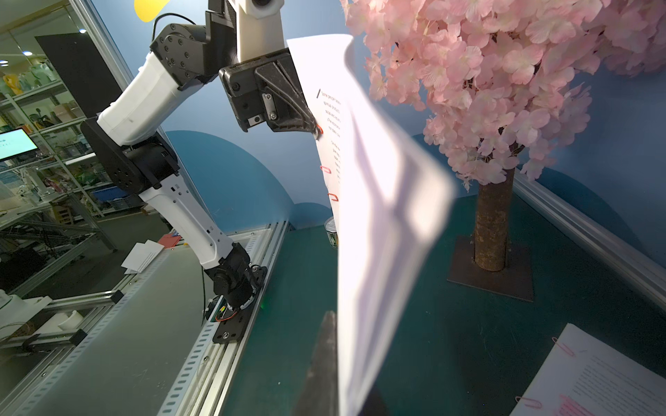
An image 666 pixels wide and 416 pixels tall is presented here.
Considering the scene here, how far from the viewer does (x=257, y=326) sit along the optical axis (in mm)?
546

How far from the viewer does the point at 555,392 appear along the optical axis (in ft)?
1.074

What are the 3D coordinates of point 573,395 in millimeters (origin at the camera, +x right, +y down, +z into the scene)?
(329, 258, 320)

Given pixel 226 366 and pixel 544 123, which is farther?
pixel 226 366

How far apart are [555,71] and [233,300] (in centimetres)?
69.6

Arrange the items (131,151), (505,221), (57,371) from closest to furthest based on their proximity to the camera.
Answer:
(131,151) < (505,221) < (57,371)

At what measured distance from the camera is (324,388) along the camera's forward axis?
6.1cm

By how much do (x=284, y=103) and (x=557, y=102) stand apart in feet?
1.104

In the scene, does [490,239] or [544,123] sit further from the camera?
[490,239]

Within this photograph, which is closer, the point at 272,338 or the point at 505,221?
the point at 505,221

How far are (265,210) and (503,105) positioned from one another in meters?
0.755

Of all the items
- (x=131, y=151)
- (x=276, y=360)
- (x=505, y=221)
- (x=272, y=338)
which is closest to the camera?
(x=131, y=151)

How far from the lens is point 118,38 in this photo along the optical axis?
64.8 centimetres

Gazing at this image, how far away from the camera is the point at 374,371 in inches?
2.49

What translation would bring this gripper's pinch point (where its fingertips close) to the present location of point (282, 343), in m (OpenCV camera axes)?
(-0.108, 0.244, 0.399)

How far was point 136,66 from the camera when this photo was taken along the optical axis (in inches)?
26.81

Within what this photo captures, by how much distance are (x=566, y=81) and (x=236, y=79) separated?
38.1cm

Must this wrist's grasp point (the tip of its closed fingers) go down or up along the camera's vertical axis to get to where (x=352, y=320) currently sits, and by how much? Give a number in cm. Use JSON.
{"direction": "up", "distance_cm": 2.1}

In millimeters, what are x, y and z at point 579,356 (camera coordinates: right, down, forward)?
(370, 230, 353)

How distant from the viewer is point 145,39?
64.2 centimetres

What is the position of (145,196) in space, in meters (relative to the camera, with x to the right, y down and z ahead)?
(-0.346, 0.004, 0.430)

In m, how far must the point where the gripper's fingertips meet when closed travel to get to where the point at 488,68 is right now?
0.323

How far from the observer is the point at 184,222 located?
476mm

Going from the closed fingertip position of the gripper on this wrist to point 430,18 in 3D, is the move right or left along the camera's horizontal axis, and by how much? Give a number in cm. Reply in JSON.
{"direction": "right", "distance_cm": 11.1}

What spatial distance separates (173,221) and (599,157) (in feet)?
2.718

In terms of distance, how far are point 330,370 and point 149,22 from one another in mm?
881

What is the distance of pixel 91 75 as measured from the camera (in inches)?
27.99
